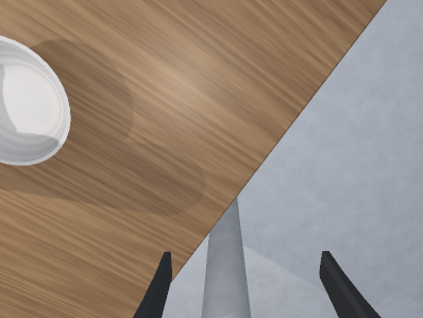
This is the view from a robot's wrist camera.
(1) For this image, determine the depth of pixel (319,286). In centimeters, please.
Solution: 107.7
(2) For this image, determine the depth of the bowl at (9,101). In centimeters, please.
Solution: 22.0
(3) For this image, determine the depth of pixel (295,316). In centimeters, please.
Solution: 113.6
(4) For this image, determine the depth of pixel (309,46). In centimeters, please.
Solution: 19.7
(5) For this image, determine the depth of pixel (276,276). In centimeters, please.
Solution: 106.7
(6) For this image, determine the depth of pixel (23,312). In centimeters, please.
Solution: 30.0
